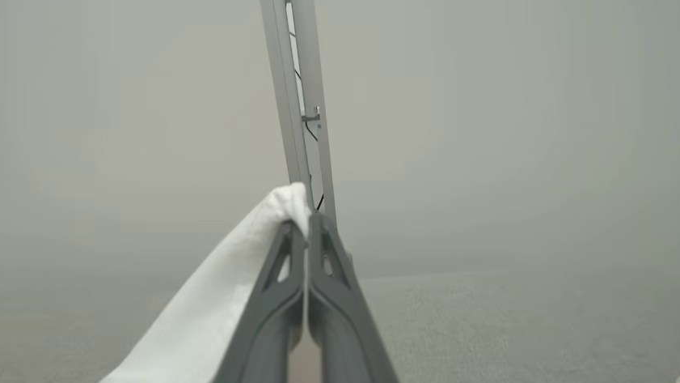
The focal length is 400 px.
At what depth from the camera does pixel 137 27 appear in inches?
21.93

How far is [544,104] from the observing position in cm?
61.7

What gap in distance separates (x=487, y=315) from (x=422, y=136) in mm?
336

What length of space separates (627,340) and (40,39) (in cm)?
78.8

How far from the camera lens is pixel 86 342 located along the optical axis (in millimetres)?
355

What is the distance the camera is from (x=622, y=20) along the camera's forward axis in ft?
1.89

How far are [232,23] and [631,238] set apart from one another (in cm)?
72.6

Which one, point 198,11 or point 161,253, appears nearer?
point 198,11

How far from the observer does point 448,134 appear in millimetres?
634

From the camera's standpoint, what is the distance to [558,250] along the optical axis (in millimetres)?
712

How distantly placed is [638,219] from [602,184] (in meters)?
0.09

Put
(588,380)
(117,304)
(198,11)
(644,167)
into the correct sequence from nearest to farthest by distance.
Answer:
(588,380) < (117,304) < (198,11) < (644,167)

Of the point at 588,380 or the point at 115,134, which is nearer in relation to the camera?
the point at 588,380

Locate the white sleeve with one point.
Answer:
(204,338)

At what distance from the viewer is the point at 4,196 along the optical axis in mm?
641

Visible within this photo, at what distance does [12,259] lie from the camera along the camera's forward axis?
686 millimetres

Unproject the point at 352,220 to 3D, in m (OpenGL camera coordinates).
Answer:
(0.021, -0.050, -0.695)

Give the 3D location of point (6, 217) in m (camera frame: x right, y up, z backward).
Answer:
(-0.597, -0.046, -0.655)
